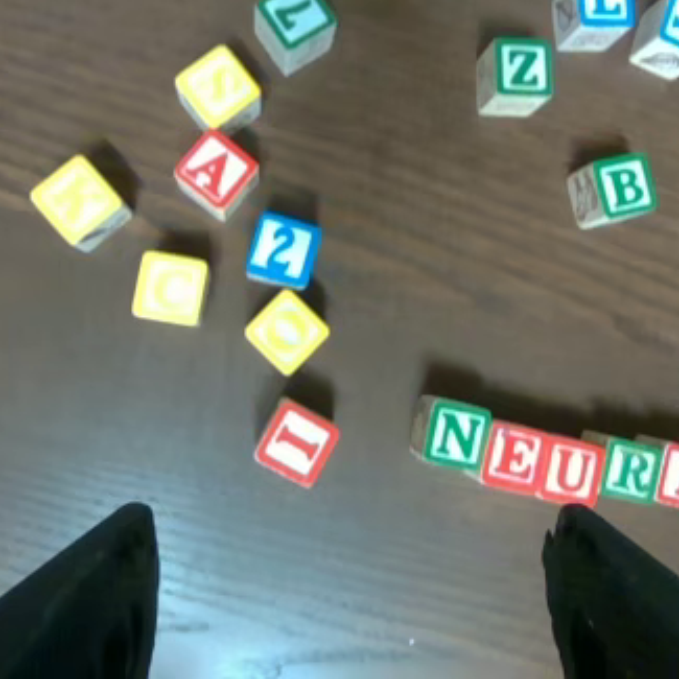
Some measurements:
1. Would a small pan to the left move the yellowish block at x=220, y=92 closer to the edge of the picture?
no
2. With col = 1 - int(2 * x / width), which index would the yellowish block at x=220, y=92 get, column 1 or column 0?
column 1
